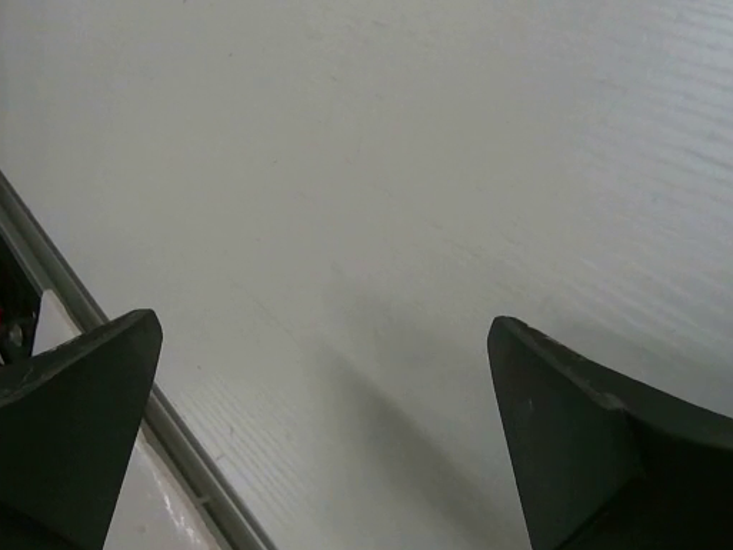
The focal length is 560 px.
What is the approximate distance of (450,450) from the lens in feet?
0.62

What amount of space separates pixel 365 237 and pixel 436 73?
0.206 ft

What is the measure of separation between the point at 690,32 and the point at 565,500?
11.5cm

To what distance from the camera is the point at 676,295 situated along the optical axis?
0.467 feet

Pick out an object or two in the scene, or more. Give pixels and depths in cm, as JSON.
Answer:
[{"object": "rail", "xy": [65, 277], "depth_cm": 40.5}]

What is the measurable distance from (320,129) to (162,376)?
0.582ft

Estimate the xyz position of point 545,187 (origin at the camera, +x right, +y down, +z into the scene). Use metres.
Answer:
(0.052, -0.025, 0.163)

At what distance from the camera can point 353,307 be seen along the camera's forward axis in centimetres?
21.5

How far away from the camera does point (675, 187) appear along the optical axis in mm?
142

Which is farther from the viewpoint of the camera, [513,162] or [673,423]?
[513,162]

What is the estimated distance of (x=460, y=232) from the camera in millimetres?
183

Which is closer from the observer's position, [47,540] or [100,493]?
[47,540]

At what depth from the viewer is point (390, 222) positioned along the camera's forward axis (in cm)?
20.1

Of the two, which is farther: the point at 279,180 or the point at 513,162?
the point at 279,180

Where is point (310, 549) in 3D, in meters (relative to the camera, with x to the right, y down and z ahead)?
(-0.024, 0.118, 0.239)

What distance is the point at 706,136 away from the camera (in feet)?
0.45

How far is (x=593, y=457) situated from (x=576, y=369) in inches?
0.75

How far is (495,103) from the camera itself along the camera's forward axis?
172 millimetres
